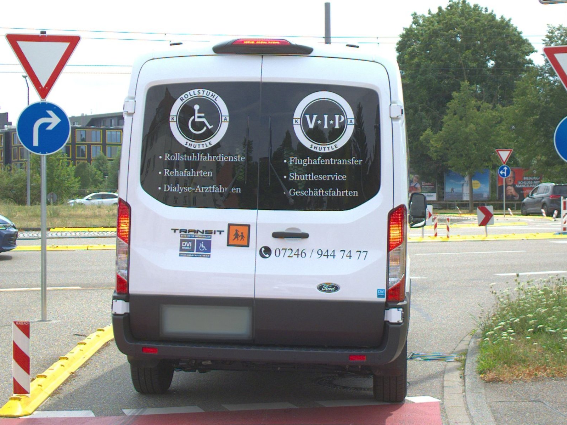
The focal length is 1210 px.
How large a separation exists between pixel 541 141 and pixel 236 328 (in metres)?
70.0

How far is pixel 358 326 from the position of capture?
25.1 ft

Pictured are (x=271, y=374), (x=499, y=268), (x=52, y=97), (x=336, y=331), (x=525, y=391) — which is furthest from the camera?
(x=499, y=268)

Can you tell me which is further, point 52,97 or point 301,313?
point 52,97

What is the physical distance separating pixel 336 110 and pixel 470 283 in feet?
39.3

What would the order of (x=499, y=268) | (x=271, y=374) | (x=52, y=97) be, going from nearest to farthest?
1. (x=271, y=374)
2. (x=52, y=97)
3. (x=499, y=268)

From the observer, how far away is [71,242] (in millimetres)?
28202

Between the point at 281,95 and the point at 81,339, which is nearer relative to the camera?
the point at 281,95

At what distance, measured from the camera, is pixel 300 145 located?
7774mm

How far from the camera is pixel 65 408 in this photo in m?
8.45

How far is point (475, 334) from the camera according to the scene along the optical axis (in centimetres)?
1313

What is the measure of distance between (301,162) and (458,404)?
7.99ft

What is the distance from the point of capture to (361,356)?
768cm

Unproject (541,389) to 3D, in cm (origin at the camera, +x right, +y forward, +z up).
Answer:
(200, 944, -137)

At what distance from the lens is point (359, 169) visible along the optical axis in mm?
7658

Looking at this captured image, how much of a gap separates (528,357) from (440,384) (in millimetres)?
925

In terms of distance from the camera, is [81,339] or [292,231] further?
[81,339]

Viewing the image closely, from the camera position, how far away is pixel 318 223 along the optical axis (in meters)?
7.68

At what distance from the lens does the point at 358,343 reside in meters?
7.65

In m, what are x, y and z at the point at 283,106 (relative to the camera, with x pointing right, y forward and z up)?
(0.00, 7.74, 0.67)

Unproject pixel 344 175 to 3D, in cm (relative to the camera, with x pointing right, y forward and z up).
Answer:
(39, 770, 23)

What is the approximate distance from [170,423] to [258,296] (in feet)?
3.51

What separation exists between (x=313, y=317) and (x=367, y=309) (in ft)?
1.14
